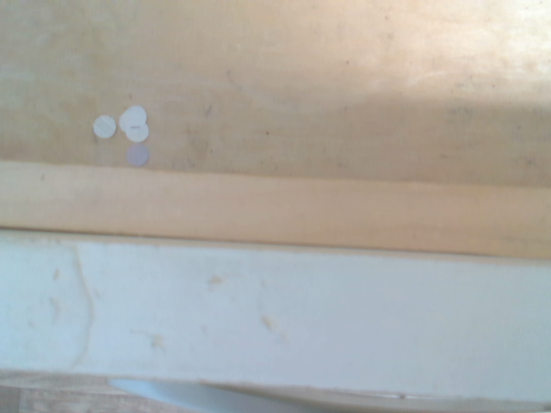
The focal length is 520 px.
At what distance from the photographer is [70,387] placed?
923 millimetres

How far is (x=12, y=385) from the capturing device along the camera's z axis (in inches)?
36.57
